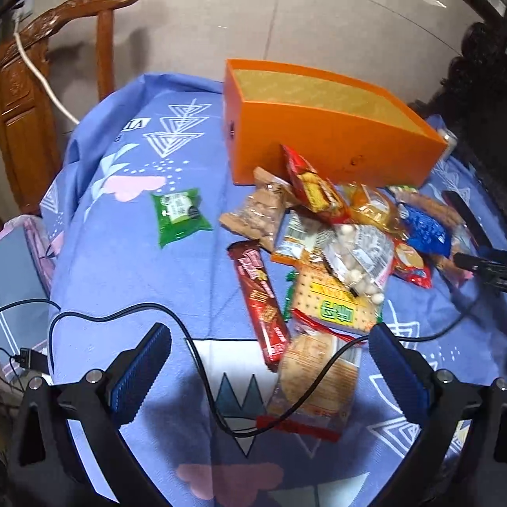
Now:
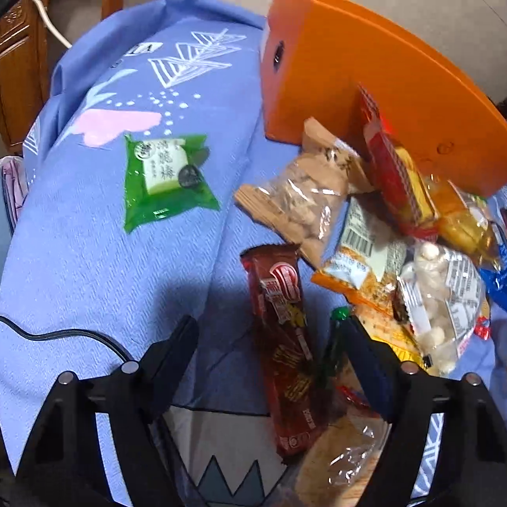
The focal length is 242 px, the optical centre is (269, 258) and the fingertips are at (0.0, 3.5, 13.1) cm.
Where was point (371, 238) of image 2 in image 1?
[304, 230]
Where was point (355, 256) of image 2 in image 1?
[293, 240]
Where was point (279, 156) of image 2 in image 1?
[243, 193]
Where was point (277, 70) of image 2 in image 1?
[233, 140]
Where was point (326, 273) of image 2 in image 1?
[277, 253]
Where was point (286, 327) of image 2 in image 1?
[256, 281]
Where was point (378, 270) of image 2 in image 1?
[309, 246]
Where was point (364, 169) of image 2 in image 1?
[291, 191]
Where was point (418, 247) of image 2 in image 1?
[338, 229]
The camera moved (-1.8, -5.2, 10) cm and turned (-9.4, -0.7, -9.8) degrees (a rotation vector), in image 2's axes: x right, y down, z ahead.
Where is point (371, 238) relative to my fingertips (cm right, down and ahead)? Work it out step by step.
Match in image 1: (304, 230)
Lens distortion: too large to triangulate
Depth ~ 15.1 cm
Right of the camera ~ 6.8 cm
Down from the camera ~ -1.4 cm
From the fingertips = (right, down, depth) - fingertips = (6.8, -1.4, 15.1) - (0.0, 3.5, 13.1) = (6.8, -4.9, 2.0) cm
Between the fingers? no
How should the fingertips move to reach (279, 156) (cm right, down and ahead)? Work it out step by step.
Match in image 1: (243, 193)
Lens distortion: small
Without the rotation = (243, 193) rotated by (9.4, 0.7, 9.8) degrees = (260, 145)
Disparity in x = 260 - 279 = -19 px
Pixels from centre = 260 - 269 = -9 px
Depth = (focal length * move right - pixels from centre * move ahead) / disparity = (242 * (-1.8) - (-9) * 10) / (-19) = (-435.6 - (-90)) / (-19) = -345.6 / (-19) = 18.2 cm
Right of the camera ~ 0.8 cm
Down from the camera ~ -8.3 cm
From the fingertips = (right, down, depth) - fingertips = (0.8, -8.3, 18.2) - (0.0, 3.5, 13.1) = (0.8, -11.8, 5.1) cm
Between the fingers? no
